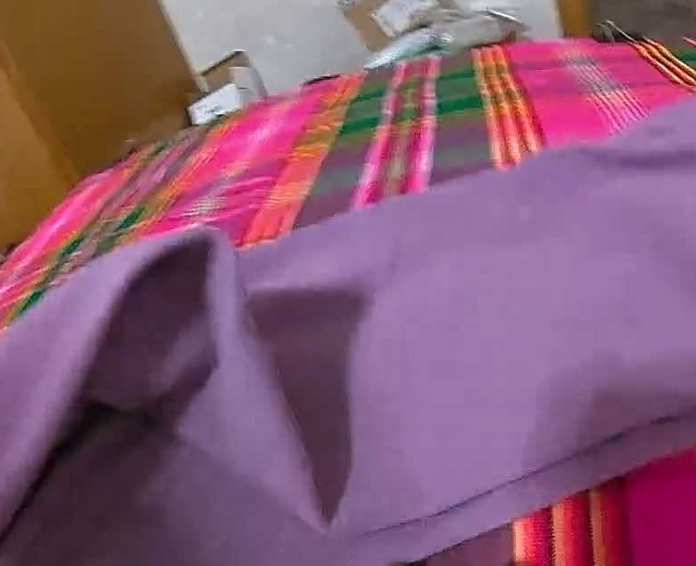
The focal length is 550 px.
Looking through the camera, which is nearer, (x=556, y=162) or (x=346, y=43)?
(x=556, y=162)

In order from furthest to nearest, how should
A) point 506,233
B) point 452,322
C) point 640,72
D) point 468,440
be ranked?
1. point 640,72
2. point 506,233
3. point 452,322
4. point 468,440

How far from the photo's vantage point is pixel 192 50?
1.437m

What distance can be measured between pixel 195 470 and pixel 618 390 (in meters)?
0.127

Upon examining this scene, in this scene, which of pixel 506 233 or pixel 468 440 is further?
pixel 506 233

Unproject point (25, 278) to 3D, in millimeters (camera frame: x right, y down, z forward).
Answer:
(-315, -27, 478)

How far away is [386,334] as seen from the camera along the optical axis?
180 millimetres

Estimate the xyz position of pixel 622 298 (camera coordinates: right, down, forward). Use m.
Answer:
(0.085, 0.001, 0.160)

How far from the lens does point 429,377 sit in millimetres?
163

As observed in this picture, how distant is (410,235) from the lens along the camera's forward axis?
20.5 centimetres

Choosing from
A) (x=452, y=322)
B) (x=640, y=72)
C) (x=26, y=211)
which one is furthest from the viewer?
(x=26, y=211)

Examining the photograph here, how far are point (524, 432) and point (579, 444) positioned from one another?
16 millimetres

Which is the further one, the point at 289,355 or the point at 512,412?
the point at 289,355

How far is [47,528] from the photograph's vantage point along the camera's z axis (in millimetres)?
160

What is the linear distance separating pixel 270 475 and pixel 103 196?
1.716 feet

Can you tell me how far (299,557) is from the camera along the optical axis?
0.136m

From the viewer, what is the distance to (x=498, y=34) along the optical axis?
3.348 ft

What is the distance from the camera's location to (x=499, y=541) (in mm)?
124

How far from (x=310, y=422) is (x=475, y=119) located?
0.866 ft

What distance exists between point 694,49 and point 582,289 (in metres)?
0.404

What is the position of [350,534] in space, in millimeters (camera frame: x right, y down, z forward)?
(0, 67, 136)

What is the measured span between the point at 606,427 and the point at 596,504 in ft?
0.071

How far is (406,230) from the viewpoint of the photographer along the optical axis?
0.680 ft
